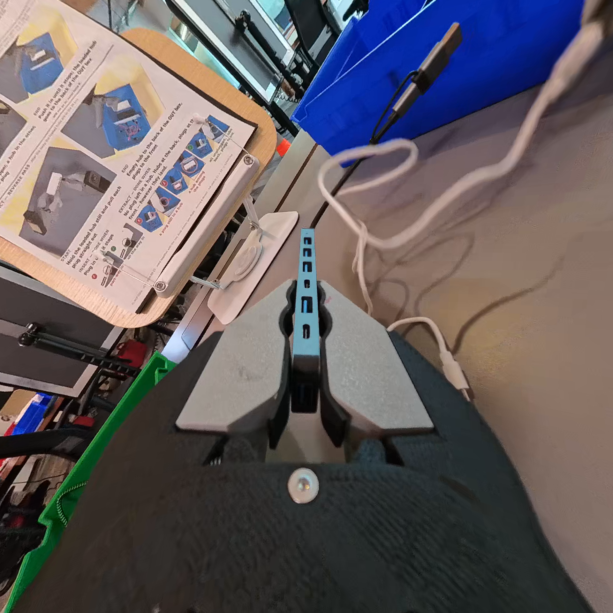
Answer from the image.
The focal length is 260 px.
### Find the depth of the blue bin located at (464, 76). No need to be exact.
about 23 centimetres

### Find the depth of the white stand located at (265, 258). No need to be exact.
about 43 centimetres

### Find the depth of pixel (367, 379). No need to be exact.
about 8 centimetres

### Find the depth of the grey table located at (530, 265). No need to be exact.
about 16 centimetres

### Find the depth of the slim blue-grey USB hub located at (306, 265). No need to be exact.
about 14 centimetres

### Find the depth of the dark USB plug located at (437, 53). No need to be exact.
about 16 centimetres

